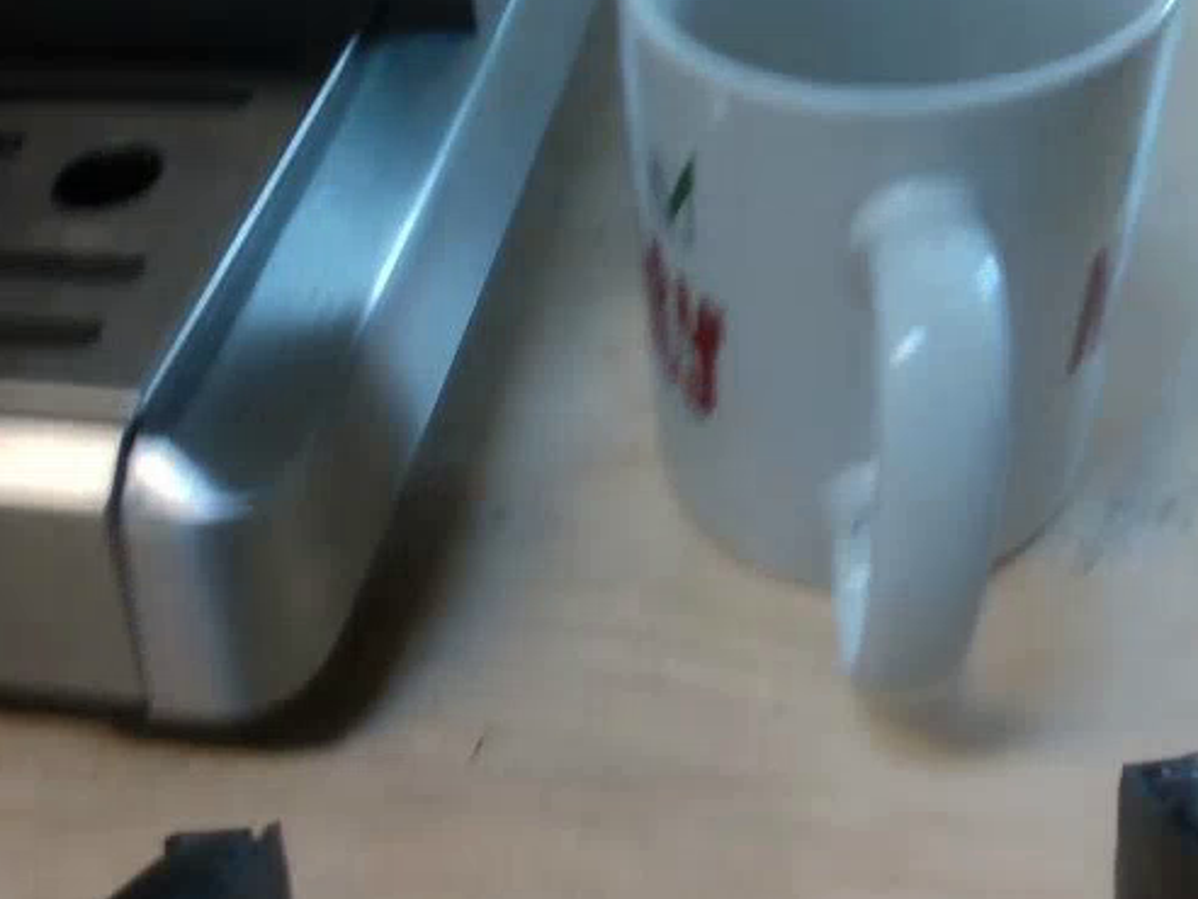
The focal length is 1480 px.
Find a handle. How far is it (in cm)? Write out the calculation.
Location: (917, 509)
Endpoints: (897, 700), (945, 182)
Size in pixels = √((945 - 897)² + (700 - 182)²) = 520 px
Actual size ≈ 7.3 cm
Depth = focal length × actual size / size in pixels = 1480 × 7.3 / 520 = 20.8 cm
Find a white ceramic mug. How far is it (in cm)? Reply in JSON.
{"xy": [890, 154], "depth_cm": 19.5}
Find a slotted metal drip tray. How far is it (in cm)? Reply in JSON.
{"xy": [76, 217], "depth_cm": 25.2}
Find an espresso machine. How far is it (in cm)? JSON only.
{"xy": [200, 198], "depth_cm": 25.4}
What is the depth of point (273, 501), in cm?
22.0
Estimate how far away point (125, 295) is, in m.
0.237
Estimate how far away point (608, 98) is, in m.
0.371
